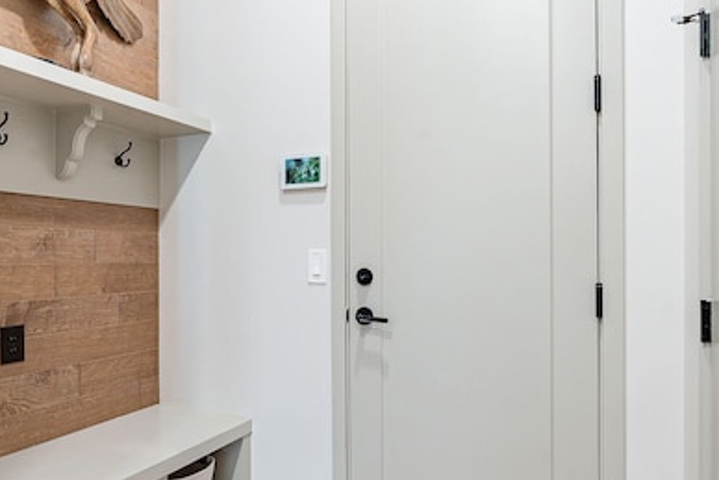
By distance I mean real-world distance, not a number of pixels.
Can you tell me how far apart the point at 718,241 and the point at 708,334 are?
9.0 inches

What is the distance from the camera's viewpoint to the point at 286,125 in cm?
205

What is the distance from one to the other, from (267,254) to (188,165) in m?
0.56

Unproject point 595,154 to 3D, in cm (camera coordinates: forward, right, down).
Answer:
(160, 72, -26)

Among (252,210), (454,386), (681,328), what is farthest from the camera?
(252,210)

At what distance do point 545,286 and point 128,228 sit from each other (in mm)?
1665

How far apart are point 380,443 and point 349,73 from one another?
1.37 m

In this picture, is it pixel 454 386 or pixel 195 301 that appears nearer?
pixel 454 386

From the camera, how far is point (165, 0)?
2342 millimetres

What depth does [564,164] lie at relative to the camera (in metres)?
1.64

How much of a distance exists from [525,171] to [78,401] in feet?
6.00

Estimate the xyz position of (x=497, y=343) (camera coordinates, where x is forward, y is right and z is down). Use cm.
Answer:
(171, 45, 34)

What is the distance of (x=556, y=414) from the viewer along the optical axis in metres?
1.63

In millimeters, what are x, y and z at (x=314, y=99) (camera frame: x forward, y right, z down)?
(2004, -176, -539)

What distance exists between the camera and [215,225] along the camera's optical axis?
2.18 metres

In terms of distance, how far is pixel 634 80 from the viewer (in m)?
1.56

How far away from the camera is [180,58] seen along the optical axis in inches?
90.2

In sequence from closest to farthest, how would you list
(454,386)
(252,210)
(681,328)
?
(681,328) → (454,386) → (252,210)

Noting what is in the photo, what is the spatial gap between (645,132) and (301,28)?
1.28m

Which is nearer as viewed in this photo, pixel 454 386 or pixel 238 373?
pixel 454 386

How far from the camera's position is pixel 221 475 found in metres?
2.08

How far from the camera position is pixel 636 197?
1552 millimetres

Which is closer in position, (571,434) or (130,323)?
(571,434)
